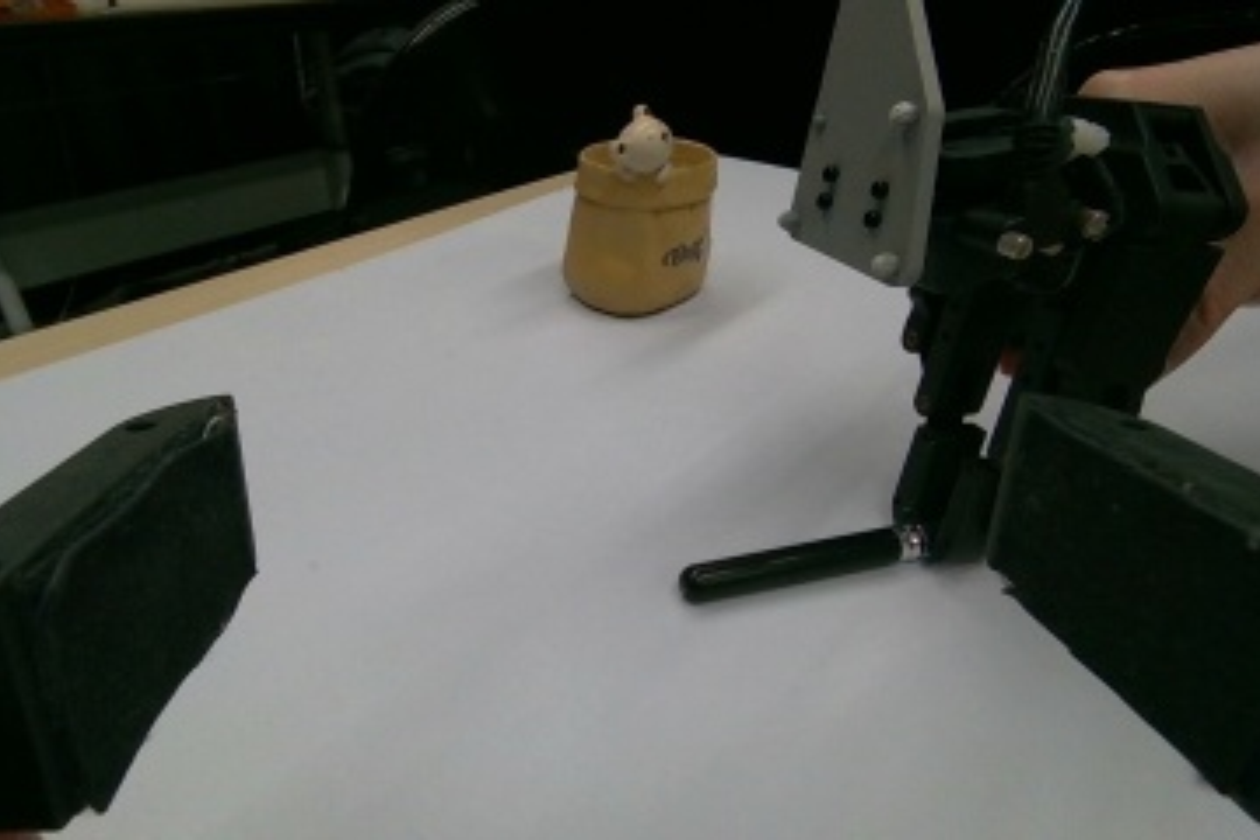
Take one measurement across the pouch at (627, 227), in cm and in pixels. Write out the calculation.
True size: about 7.3 cm
Edge pixels: (572, 227), (708, 227)
Apparent size = 708 - 572 = 136 px
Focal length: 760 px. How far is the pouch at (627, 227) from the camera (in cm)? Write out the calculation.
Depth = focal length * true size / apparent size = 760 * 7.3 / 136 = 40.8 cm
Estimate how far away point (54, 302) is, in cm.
164.4
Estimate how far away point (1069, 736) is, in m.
0.202
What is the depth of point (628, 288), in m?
0.406
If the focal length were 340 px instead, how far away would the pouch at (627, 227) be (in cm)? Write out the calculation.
Depth = focal length * true size / apparent size = 340 * 7.3 / 136 = 18.2 cm
